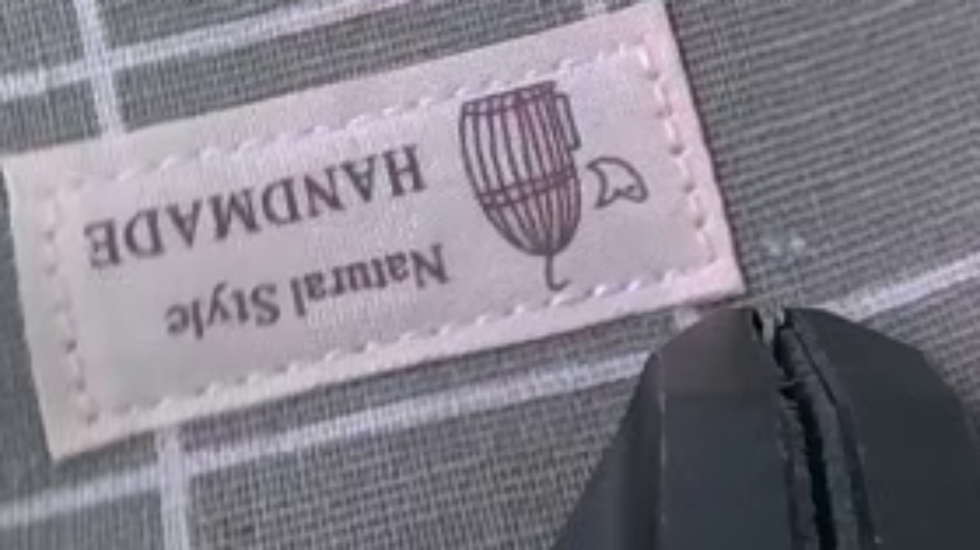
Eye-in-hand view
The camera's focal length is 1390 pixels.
[INFO] physical length of the white label @ <362, 222>: 5.3 cm
[INFO] the white label @ <362, 222> distance to camera: 10.4 cm
